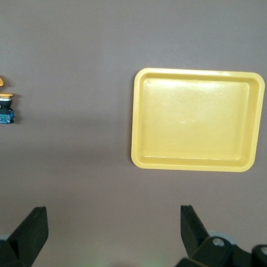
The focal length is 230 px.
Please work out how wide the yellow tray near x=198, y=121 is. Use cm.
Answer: 33.2 centimetres
